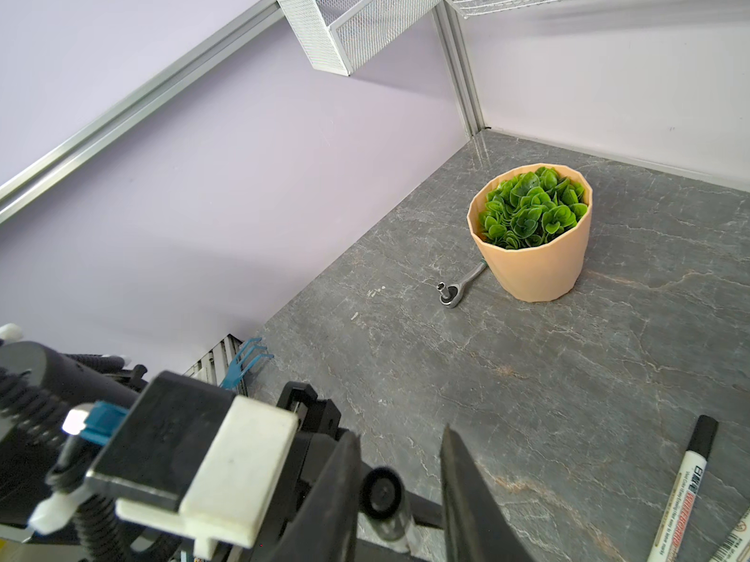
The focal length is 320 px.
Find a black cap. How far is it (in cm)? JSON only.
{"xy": [704, 429], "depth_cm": 27.9}
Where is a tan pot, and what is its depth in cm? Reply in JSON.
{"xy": [538, 273], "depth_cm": 36.3}
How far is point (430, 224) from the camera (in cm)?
61.8
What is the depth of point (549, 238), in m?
0.359
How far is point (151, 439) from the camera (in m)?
0.088
